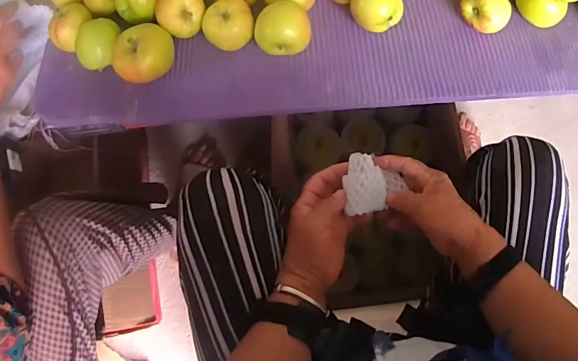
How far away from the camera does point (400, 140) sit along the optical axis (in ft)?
2.604

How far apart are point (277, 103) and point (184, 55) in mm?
133

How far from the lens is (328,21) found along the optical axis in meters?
0.502

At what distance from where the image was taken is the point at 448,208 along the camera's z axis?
0.422 metres

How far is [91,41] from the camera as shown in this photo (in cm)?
47.7

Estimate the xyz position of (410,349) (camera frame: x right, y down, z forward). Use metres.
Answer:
(0.120, 0.176, 0.410)

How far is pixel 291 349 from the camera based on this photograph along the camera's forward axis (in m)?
0.380

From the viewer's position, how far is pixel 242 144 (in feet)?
2.958

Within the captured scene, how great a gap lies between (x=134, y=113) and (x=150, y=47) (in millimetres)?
83

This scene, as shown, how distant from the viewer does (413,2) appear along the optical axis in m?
0.496

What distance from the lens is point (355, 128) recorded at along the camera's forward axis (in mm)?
812

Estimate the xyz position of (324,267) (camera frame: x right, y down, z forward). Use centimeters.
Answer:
(3.3, 8.5, 41.9)

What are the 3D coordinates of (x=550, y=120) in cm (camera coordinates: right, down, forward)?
(62.6, -13.3, 90.5)

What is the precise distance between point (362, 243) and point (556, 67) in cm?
47.2

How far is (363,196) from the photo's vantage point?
1.431 ft
